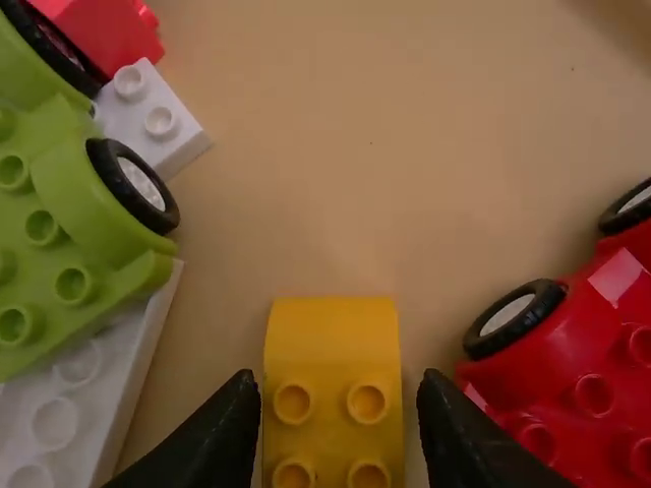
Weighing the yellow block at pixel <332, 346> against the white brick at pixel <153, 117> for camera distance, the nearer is the yellow block.
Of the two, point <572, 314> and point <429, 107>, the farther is point <429, 107>.
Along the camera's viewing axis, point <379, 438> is 8.3 cm out.
